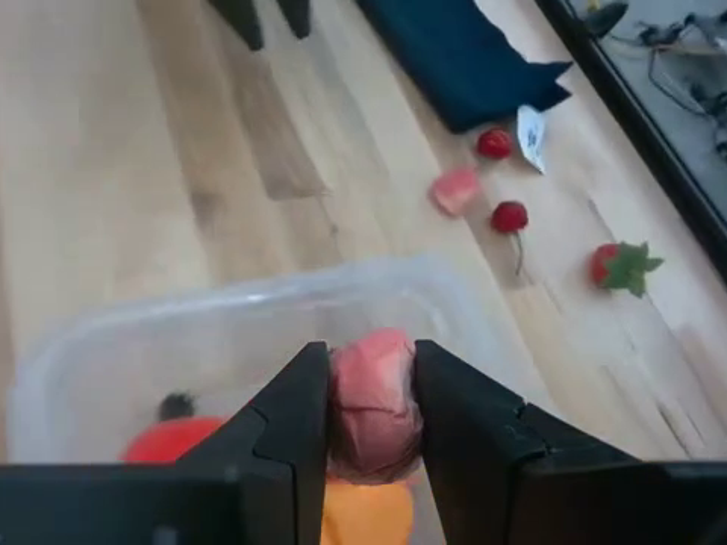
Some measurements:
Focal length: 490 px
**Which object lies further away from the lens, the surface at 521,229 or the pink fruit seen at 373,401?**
The surface at 521,229.

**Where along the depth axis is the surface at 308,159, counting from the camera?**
Around 12.1 in.

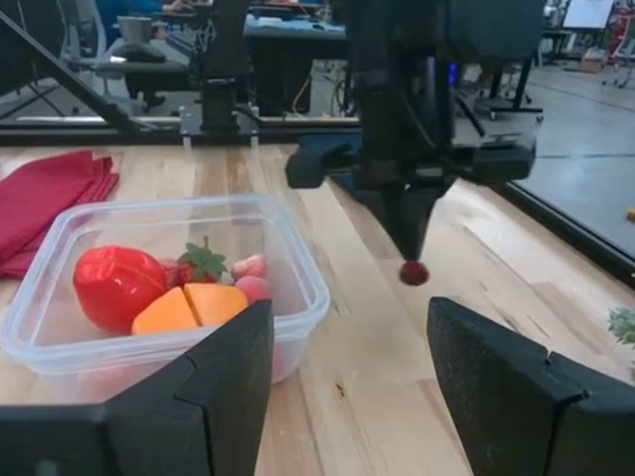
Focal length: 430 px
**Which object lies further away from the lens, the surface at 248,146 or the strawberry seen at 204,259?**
The surface at 248,146.

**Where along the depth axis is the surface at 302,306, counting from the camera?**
Around 10.5 in.

